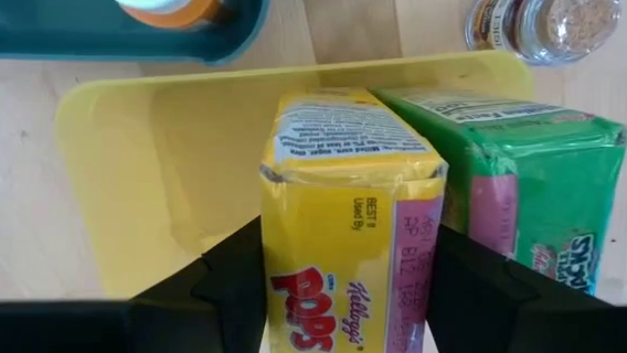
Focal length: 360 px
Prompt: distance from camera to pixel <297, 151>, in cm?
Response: 7.7 cm

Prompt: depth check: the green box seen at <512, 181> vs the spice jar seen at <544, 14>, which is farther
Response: the spice jar

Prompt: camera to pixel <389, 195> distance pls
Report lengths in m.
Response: 0.073 m

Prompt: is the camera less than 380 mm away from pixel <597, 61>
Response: yes

